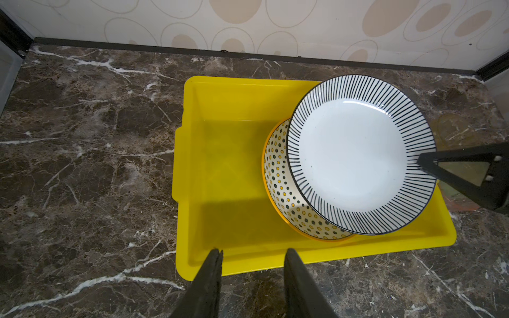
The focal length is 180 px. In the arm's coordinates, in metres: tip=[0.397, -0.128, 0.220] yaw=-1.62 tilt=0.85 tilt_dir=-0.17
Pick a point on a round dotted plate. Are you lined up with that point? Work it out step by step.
Round dotted plate: pixel (281, 187)
Spot straight below the gripper: (232, 244)
Gap right in the image ≈ 0.073 m
Gap up in the image ≈ 0.079 m
Image right, in the arm's axes = (cos(yaw), sin(yaw)) = (cos(-1.62), sin(-1.62)) = (-0.049, -0.999)
Image up, in the arm's axes = (-sin(yaw), cos(yaw)) = (0.999, -0.049)
Move = gap right × image right + gap up × image up = 0.073 × (-0.049, -0.999) + 0.079 × (0.999, -0.049) = (0.075, -0.077) m
Goal = tip + move = (0.397, -0.128) + (0.075, -0.077) = (0.472, -0.205) m
Length of the move = √(0.075² + (-0.077)²) = 0.107 m
Lined up (within 0.02 m)? 0.107 ≥ 0.02, so no
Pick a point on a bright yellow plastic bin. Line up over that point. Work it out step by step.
Bright yellow plastic bin: pixel (220, 165)
Spot straight below the gripper: (232, 244)
Gap right in the image ≈ -0.026 m
Gap up in the image ≈ 0.122 m
Image right, in the arm's axes = (cos(yaw), sin(yaw)) = (cos(-1.62), sin(-1.62)) = (-0.049, -0.999)
Image up, in the arm's axes = (-sin(yaw), cos(yaw)) = (0.999, -0.049)
Move = gap right × image right + gap up × image up = -0.026 × (-0.049, -0.999) + 0.122 × (0.999, -0.049) = (0.123, 0.020) m
Goal = tip + move = (0.397, -0.128) + (0.123, 0.020) = (0.520, -0.108) m
Length of the move = √(0.123² + 0.020²) = 0.125 m
Lined up before the move (within 0.02 m)? 0.125 ≥ 0.02, so no
